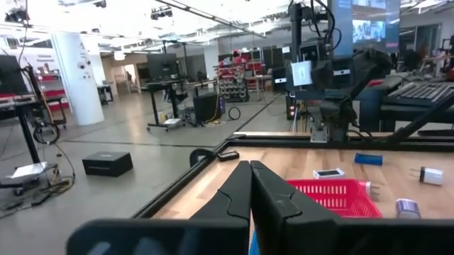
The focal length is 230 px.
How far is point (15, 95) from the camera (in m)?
2.501
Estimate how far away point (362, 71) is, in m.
0.729
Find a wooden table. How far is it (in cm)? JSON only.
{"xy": [206, 185], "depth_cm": 56.5}
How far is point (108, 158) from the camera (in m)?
2.790
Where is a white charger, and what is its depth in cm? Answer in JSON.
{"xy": [431, 176], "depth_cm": 46.4}
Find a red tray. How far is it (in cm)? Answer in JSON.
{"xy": [328, 195], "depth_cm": 41.8}
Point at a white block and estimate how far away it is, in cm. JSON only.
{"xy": [328, 172], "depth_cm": 53.1}
